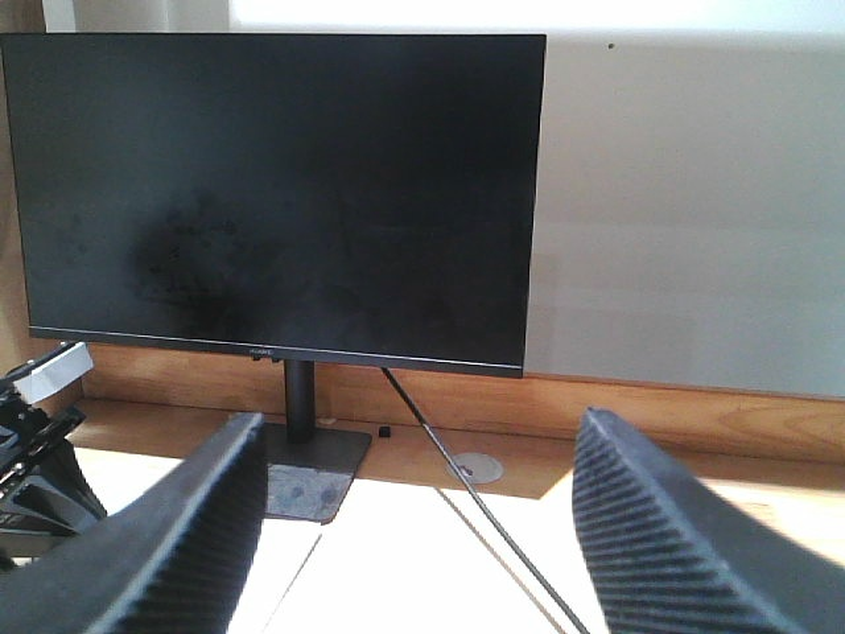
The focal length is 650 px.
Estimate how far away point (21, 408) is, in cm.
51.2
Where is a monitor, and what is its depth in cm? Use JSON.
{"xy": [277, 197], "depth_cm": 65.3}
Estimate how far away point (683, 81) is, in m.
1.258
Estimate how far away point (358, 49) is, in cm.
61.4
